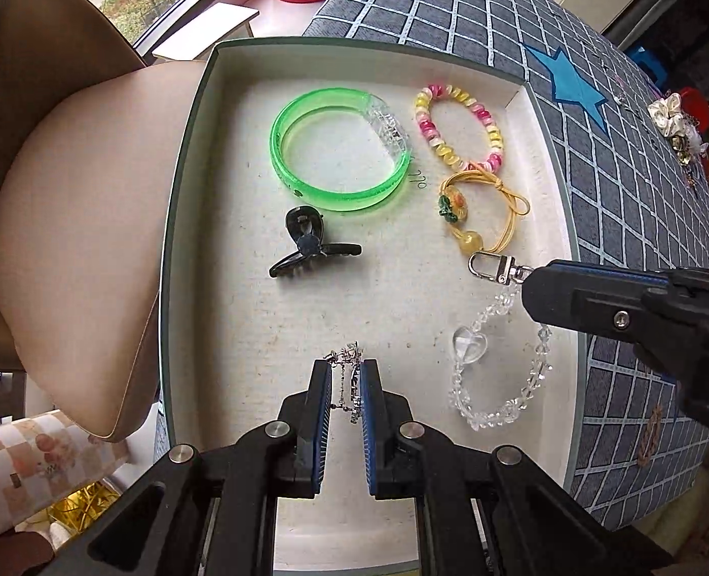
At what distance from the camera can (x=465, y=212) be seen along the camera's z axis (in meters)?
0.17

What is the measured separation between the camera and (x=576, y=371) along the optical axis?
0.14 metres

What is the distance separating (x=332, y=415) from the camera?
146 millimetres

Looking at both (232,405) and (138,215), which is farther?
(138,215)

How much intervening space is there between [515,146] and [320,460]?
224mm

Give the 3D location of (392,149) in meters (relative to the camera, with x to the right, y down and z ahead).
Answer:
(0.022, -0.078, 0.164)

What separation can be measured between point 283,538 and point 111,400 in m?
0.23

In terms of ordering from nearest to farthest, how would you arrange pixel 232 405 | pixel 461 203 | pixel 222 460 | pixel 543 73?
1. pixel 222 460
2. pixel 232 405
3. pixel 461 203
4. pixel 543 73

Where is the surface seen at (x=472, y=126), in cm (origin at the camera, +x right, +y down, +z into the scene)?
(8.1, -11.0, 18.1)

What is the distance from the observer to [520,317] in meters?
0.17

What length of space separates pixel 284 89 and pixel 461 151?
4.70 inches

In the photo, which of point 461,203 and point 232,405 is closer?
point 232,405

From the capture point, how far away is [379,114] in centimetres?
15.5

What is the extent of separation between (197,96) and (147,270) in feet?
0.65

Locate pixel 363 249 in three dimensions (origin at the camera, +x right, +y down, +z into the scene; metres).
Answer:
(0.004, -0.020, 0.158)

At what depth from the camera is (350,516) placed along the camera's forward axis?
140 mm

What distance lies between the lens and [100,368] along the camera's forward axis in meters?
0.23

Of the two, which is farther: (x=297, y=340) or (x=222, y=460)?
(x=297, y=340)

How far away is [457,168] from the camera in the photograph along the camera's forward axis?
0.17 meters

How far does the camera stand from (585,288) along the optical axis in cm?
7.2

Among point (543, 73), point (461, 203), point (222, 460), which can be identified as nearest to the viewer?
point (222, 460)

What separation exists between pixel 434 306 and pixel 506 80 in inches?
6.60

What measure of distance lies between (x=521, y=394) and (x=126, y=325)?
0.34m
